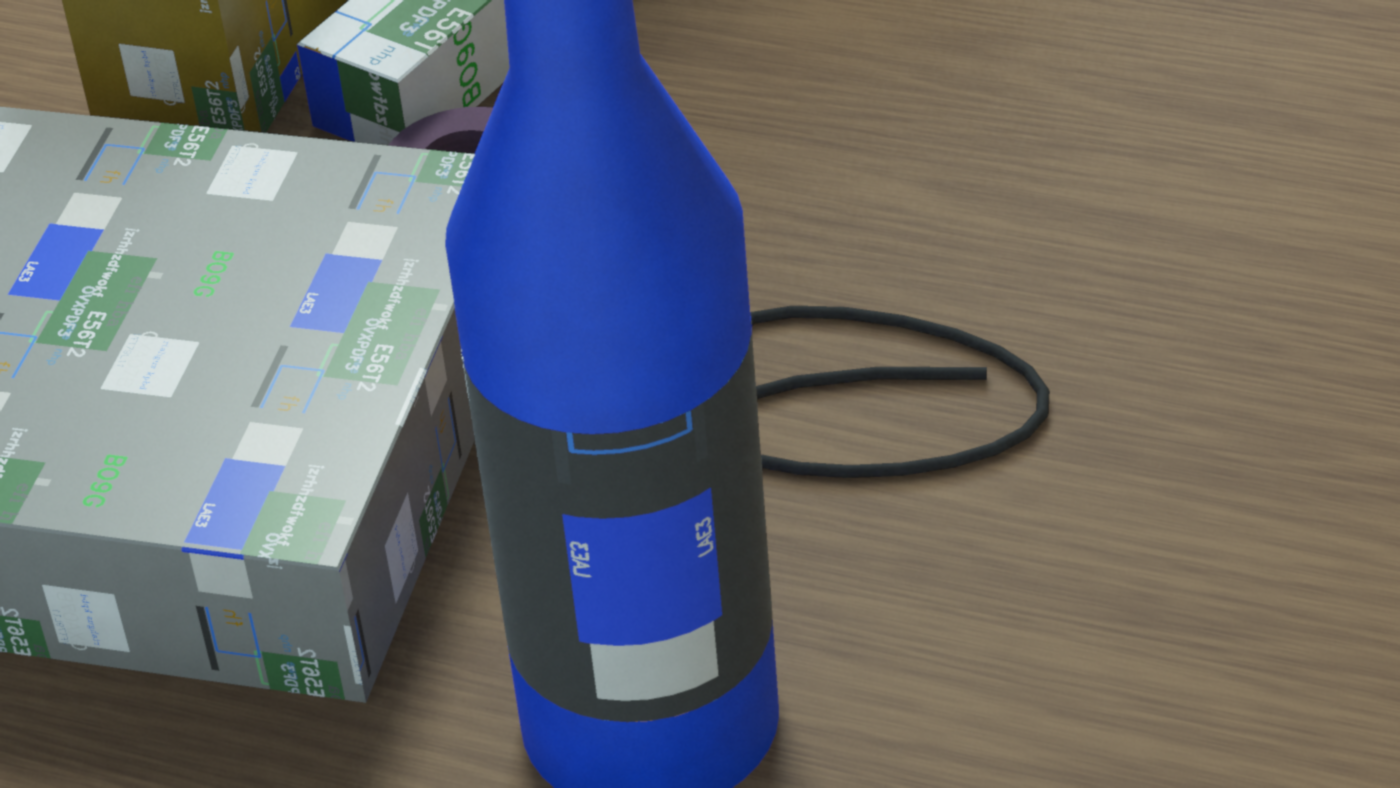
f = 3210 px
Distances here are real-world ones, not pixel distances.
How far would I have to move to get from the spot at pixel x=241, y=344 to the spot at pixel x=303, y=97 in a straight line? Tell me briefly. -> approx 0.208 metres
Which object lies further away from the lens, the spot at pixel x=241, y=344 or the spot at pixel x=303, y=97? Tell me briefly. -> It's the spot at pixel x=303, y=97.
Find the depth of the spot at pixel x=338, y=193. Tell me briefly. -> I'd estimate 1.034 metres.
